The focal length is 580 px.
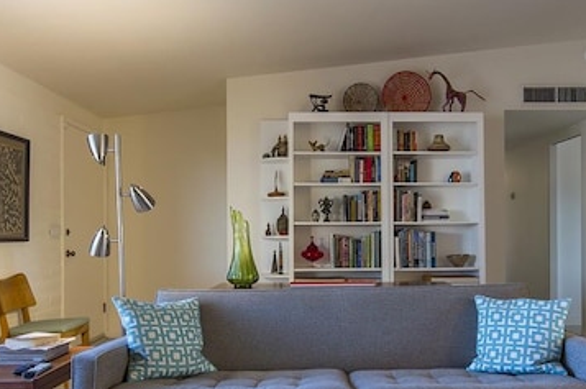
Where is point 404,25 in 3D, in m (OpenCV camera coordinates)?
(0.80, -1.18, 4.14)

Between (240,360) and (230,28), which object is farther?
(230,28)

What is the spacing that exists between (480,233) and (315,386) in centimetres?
277

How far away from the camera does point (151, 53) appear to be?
4.26 meters

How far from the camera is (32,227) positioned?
181 inches

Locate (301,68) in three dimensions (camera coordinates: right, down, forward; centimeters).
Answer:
(9, -105, 499)

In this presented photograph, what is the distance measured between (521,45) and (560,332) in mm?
3207

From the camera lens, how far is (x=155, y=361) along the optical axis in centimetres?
244

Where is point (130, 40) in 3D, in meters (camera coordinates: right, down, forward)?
(-1.02, -0.97, 3.96)

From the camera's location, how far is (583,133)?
17.0ft

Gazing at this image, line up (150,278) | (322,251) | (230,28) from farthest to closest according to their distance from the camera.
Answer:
(150,278), (322,251), (230,28)

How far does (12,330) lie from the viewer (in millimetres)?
3780

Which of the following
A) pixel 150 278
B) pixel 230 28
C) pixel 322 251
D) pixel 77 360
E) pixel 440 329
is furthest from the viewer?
pixel 150 278

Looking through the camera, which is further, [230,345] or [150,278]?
[150,278]

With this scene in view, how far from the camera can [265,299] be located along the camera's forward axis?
2.81m

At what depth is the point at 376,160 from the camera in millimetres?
4686

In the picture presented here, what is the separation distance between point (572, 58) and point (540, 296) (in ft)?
8.91

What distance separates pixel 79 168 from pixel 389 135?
2807 mm

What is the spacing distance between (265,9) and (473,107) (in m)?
2.15

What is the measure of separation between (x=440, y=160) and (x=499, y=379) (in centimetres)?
281

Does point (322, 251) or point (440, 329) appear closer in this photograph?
point (440, 329)

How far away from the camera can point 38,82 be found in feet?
15.7

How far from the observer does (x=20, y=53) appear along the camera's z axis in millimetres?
4064
